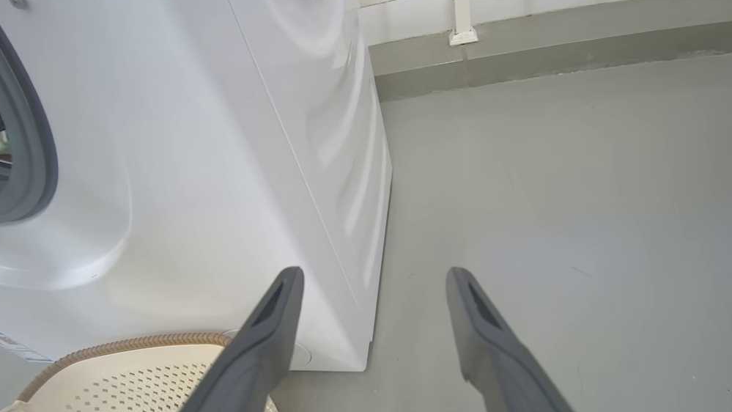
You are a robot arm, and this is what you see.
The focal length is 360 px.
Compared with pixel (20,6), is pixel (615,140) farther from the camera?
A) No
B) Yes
B
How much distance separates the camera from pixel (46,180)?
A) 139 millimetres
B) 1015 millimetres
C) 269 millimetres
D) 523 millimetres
C
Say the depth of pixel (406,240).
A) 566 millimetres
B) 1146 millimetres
A
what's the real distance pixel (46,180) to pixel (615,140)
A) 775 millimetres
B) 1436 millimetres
A
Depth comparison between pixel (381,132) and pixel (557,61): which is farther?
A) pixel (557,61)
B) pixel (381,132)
A
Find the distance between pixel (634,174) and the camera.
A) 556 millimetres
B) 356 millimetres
A
